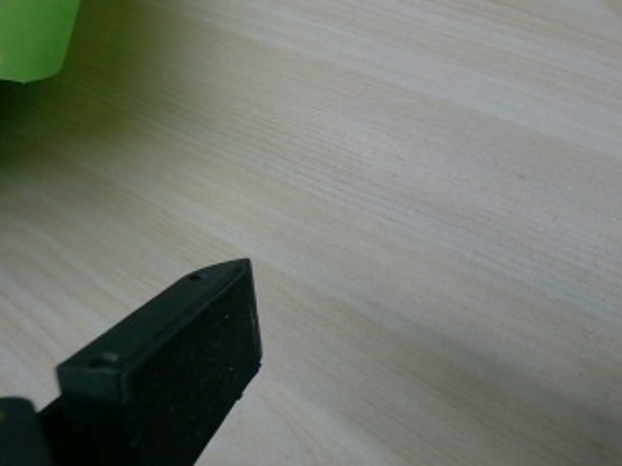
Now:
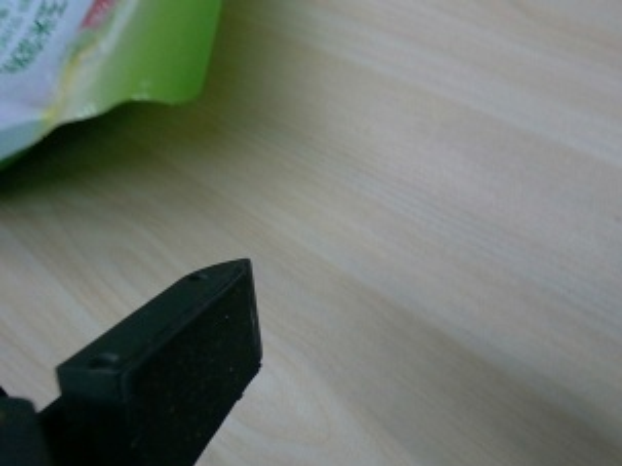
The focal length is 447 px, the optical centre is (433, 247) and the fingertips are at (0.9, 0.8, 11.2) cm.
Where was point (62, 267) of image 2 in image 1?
out of view
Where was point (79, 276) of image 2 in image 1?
out of view
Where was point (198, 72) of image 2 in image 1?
[59, 47]
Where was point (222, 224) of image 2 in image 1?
[125, 219]
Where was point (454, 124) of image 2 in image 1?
[366, 97]
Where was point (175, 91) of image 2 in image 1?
[32, 68]
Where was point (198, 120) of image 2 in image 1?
[87, 107]
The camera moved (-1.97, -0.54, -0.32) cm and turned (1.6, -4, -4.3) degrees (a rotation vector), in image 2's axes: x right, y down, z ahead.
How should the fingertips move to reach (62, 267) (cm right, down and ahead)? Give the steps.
In image 1: out of view, so can't triangulate
Depth ≈ 19.2 cm
Right of the camera ≈ -16.1 cm
Down from the camera ≈ 0.9 cm
Offset = (right, down, depth) − fingertips = (-16.1, 0.9, 19.2) − (0.9, 0.8, 11.2) = (-17.0, 0.1, 8.0) cm
Would the fingertips close on that exact spot? no
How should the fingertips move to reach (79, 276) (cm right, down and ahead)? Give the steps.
In image 1: out of view, so can't triangulate
Depth ≈ 18.9 cm
Right of the camera ≈ -15.2 cm
Down from the camera ≈ 1.2 cm
Offset = (right, down, depth) − fingertips = (-15.2, 1.2, 18.9) − (0.9, 0.8, 11.2) = (-16.1, 0.4, 7.7) cm
Would the fingertips close on that exact spot? no
